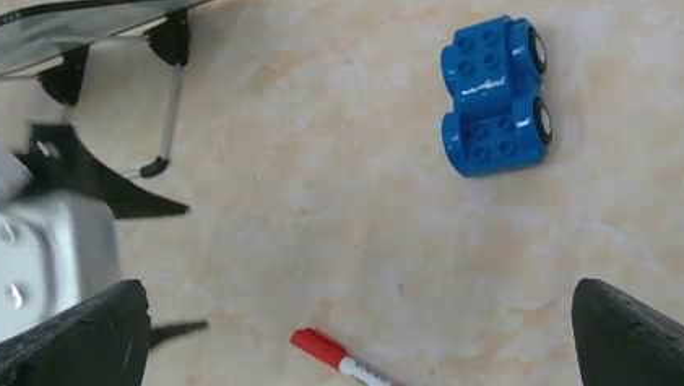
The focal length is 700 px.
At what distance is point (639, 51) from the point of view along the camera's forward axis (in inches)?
15.49

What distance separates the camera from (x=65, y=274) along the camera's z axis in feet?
0.73

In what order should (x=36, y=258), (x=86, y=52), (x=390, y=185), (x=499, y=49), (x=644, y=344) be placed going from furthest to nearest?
(x=86, y=52), (x=390, y=185), (x=499, y=49), (x=36, y=258), (x=644, y=344)

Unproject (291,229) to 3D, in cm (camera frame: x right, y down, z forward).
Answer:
(-3.4, 2.5, 48.9)

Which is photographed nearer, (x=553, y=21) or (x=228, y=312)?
(x=553, y=21)

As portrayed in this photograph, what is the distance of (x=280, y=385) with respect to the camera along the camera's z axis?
1.469 ft

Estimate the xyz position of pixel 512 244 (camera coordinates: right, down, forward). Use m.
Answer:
(0.097, 0.029, 0.395)

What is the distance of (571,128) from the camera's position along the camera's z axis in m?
0.40

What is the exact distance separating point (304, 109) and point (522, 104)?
7.34 inches

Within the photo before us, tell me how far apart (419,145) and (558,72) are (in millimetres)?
97

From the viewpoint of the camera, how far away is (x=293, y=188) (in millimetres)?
502

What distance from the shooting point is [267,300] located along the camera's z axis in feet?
1.57

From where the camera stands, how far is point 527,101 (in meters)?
0.39

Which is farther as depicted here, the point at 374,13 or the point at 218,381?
the point at 374,13

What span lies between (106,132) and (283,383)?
324 millimetres

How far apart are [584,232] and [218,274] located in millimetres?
263

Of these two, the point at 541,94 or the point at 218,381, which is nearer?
the point at 541,94

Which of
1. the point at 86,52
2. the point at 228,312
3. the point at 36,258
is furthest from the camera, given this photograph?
the point at 86,52

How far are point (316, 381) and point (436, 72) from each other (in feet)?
0.71

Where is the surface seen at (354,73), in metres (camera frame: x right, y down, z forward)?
(0.010, -0.086, 0.509)

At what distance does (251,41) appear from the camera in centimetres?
58.8

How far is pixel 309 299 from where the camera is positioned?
18.08 inches

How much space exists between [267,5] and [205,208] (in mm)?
180
